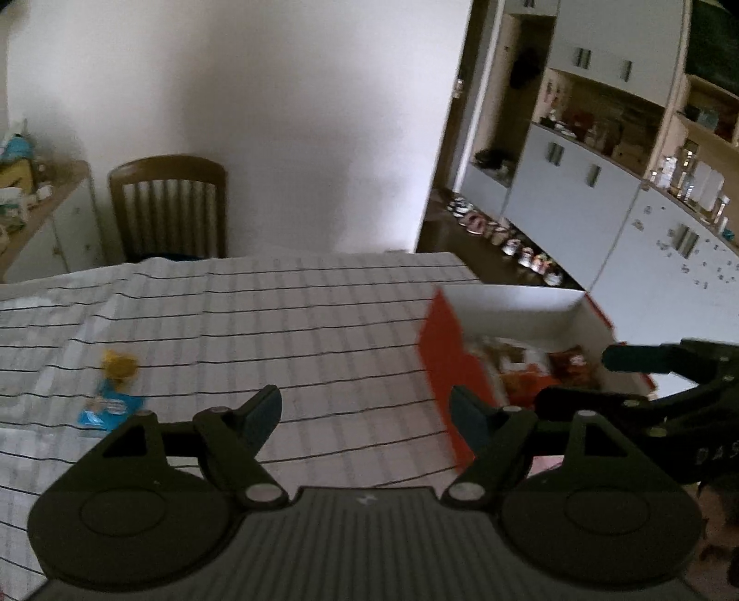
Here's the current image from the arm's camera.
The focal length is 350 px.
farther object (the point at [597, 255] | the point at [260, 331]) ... the point at [597, 255]
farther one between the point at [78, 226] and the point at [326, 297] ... the point at [78, 226]
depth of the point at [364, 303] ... 55.3 cm
